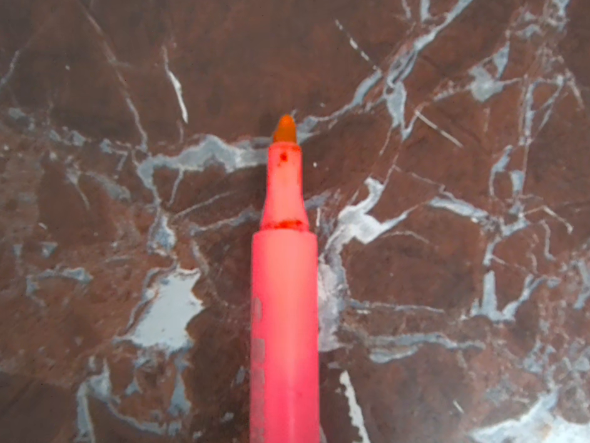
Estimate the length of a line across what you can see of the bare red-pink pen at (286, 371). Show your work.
Physical size ≈ 1.4 cm
Edges: (250, 372), (317, 371)
Apparent size = √((317 - 250)² + (372 - 371)²) = 67 px
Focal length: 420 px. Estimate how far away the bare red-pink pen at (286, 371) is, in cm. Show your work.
Distance = focal length · physical size / apparent size = 420 · 1.4 / 67 = 8.8 cm
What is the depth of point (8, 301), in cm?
10.4
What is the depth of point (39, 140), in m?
0.109
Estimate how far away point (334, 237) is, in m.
0.105
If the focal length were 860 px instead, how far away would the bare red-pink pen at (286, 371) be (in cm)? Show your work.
Distance = focal length · physical size / apparent size = 860 · 1.4 / 67 = 18.0 cm
